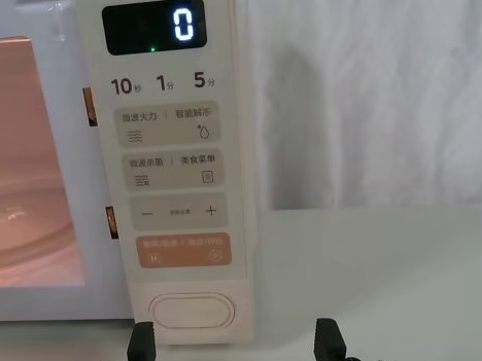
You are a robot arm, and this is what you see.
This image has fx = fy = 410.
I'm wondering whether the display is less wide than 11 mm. No.
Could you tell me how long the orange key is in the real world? 59 mm.
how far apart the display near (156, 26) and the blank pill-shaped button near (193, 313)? 178 mm.
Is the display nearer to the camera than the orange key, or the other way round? The display.
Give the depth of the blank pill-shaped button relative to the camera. 271 mm.
